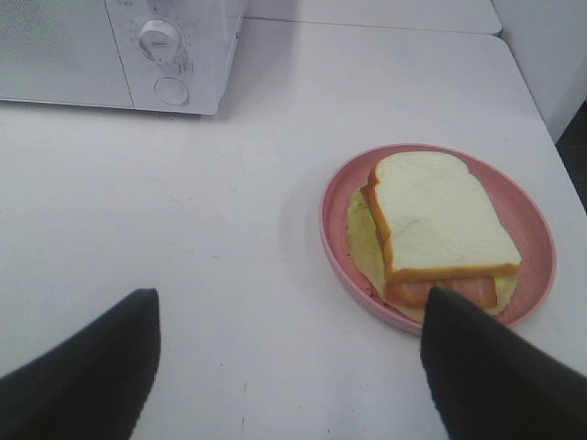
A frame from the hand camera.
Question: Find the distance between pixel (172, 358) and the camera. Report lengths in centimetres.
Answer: Estimated at 35.8 cm.

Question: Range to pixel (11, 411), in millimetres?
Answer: I'd say 65 mm.

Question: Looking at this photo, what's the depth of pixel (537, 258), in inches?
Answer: The camera is 16.0 in from pixel (537, 258).

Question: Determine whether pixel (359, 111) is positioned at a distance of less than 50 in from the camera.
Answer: yep

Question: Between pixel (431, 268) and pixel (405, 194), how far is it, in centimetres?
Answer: Estimated: 7.6 cm.

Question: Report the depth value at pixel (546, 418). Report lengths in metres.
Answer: Around 0.070 m.

